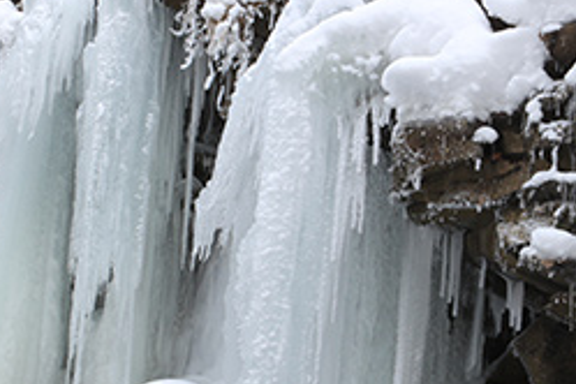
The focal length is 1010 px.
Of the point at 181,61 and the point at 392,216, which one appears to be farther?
the point at 181,61

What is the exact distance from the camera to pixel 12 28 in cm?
923

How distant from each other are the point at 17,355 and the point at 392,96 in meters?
5.84

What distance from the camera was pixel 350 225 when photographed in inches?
192

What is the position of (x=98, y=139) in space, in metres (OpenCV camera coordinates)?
(-1.59, -0.43, 8.36)

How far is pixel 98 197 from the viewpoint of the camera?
8.45m

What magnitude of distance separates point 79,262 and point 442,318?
13.2 ft

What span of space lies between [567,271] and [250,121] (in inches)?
79.1

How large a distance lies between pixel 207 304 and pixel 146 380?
0.89 m

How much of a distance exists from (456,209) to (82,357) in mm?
5328

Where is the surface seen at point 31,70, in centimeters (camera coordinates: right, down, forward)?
(-228, -108, 887)

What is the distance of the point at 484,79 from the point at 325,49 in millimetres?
847

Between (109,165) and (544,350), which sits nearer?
(544,350)

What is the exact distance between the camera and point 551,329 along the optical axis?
5.04 meters

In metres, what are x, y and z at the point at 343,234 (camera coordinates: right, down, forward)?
(0.26, 0.20, 4.78)

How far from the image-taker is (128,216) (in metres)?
8.49

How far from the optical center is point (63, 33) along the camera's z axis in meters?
8.90

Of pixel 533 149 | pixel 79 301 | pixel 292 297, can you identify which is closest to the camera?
pixel 533 149

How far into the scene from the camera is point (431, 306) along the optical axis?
17.5 ft

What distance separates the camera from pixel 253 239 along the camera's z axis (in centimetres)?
498

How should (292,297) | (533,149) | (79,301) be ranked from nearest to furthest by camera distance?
(533,149)
(292,297)
(79,301)

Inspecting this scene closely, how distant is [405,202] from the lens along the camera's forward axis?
15.0ft
